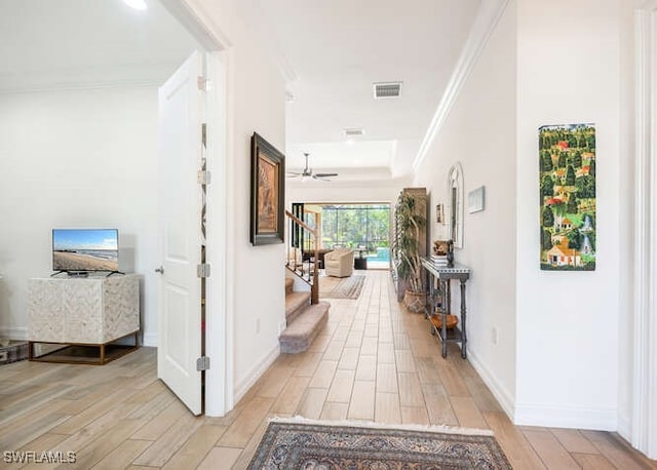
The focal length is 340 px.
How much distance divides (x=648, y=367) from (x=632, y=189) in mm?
968

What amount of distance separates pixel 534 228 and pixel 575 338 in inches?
27.3

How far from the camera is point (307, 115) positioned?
4.77 meters

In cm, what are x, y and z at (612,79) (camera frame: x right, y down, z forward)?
(166, -91, 200)

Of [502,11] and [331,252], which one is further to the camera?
[331,252]

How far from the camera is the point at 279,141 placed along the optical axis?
341cm

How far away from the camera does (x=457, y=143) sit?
12.5ft

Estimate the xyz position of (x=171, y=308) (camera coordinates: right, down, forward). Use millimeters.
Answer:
(-1139, 534, 2488)

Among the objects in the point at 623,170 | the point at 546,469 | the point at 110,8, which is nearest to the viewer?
the point at 546,469

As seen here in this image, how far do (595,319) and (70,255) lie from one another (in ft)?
14.1

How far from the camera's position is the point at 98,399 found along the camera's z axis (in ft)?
7.89

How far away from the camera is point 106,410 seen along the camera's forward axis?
2252mm

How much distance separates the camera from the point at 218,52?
2.19 metres

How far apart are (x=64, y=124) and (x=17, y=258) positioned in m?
1.54

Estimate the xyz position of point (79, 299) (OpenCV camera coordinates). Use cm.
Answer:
(-226, 58, 310)

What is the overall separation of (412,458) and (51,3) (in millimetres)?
3762

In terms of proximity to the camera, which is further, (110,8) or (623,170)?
(110,8)

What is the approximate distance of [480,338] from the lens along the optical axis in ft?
9.52

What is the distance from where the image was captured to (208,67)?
2.21 m

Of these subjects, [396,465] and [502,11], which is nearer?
[396,465]

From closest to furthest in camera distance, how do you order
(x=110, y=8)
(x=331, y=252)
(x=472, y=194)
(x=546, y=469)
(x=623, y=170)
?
1. (x=546, y=469)
2. (x=623, y=170)
3. (x=110, y=8)
4. (x=472, y=194)
5. (x=331, y=252)

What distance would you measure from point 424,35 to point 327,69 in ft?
3.27

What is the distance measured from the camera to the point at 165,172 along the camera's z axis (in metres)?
2.62
